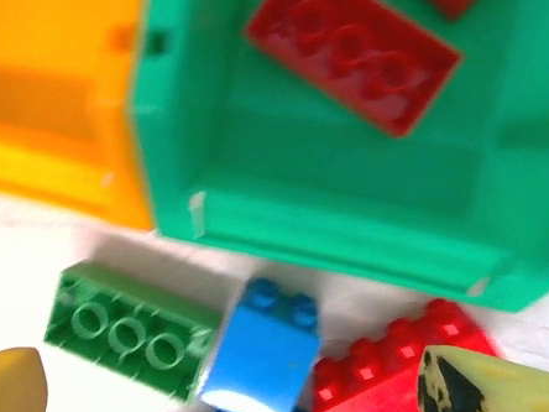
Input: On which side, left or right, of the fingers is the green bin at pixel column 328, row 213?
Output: Right
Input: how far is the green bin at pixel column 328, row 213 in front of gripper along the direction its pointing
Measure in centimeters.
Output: 6.0 cm
